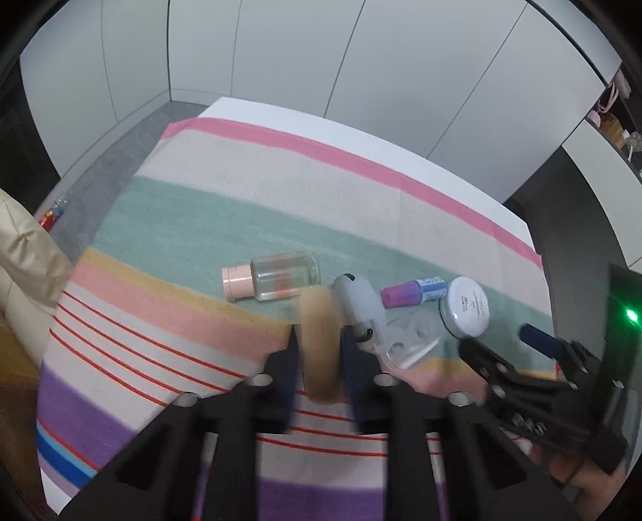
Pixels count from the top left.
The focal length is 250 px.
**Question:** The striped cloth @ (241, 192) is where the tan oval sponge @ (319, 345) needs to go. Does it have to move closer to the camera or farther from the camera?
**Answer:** Farther.

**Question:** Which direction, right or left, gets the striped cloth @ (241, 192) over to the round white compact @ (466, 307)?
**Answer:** Right.

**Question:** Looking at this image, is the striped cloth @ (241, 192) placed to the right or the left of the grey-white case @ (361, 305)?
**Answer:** Left.

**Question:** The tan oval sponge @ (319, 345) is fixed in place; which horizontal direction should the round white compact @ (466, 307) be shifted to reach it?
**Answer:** Left.

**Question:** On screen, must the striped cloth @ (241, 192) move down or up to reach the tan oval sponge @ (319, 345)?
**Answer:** Down.

